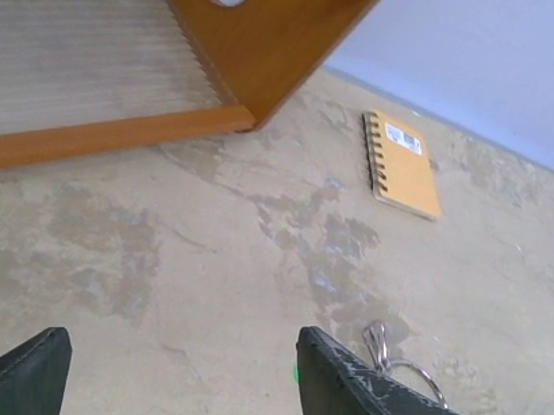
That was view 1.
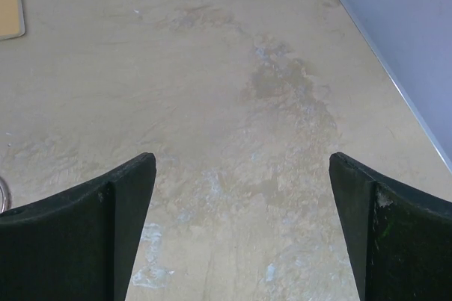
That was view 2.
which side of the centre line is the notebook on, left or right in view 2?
left
